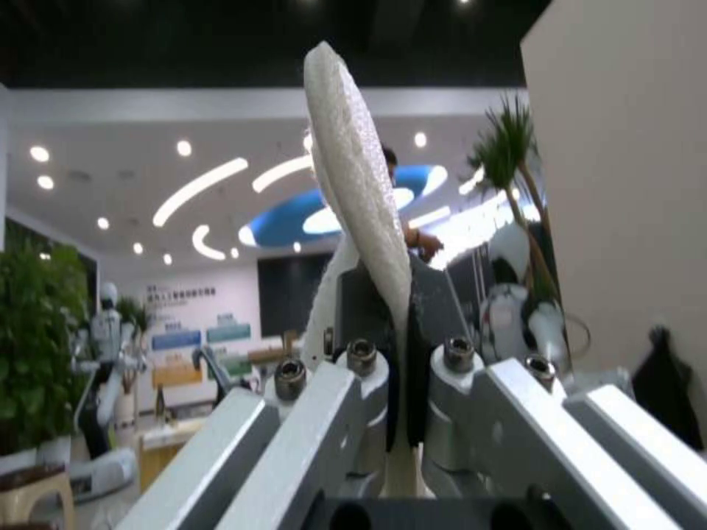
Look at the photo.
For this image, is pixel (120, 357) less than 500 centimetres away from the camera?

Yes

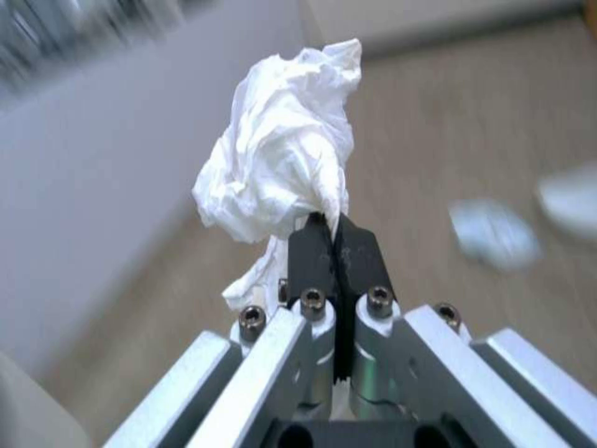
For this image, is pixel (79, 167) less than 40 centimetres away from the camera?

No

